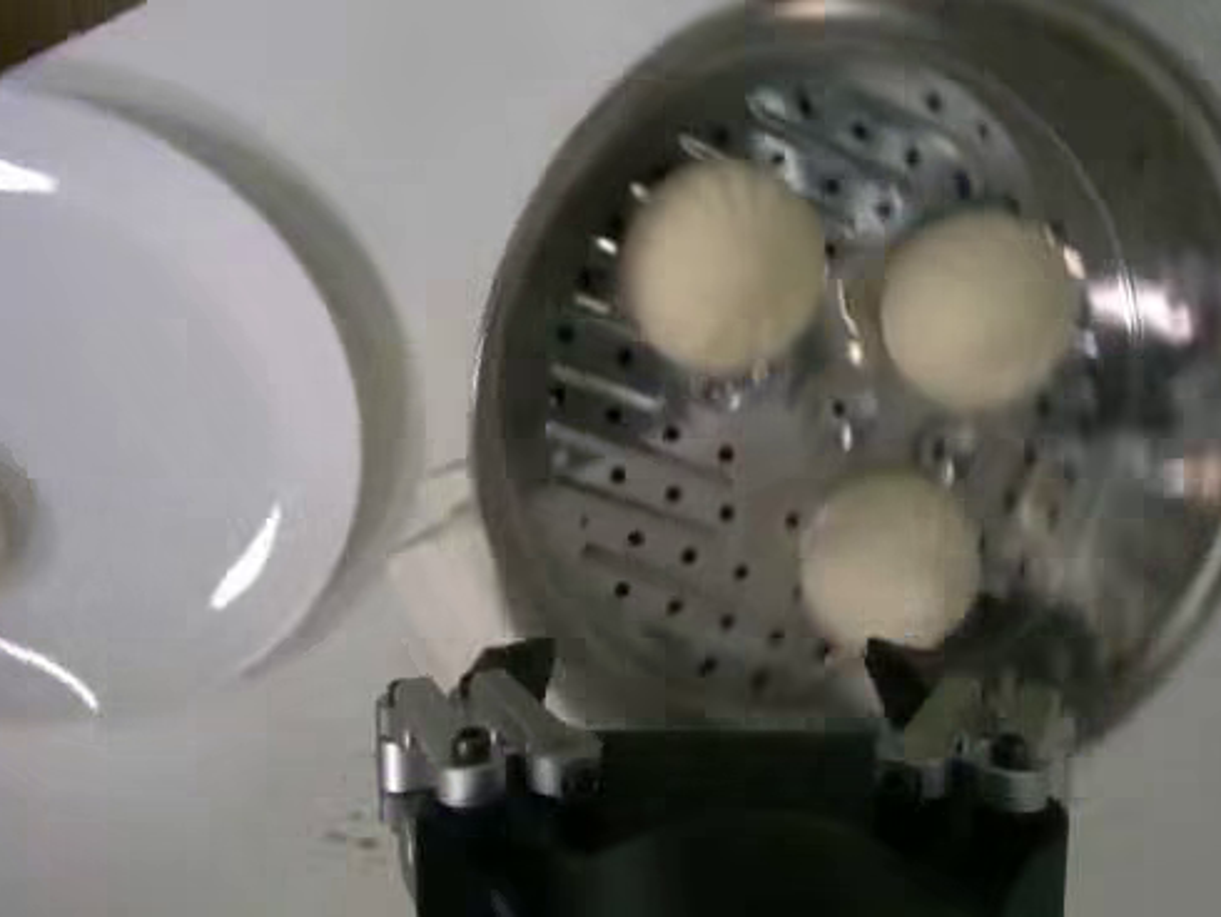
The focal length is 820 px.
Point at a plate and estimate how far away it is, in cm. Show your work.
Position in the image: (108, 362)
Edge pixels: (114, 118), (114, 713)
Span in the image = 713 - 118 = 595 px
Real span: about 31.3 cm
Distance = focal length * real span / span in the image = 820 * 31.3 / 595 = 43.1 cm
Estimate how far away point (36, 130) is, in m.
0.373
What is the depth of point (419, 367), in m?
0.451
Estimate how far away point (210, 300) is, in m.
0.413
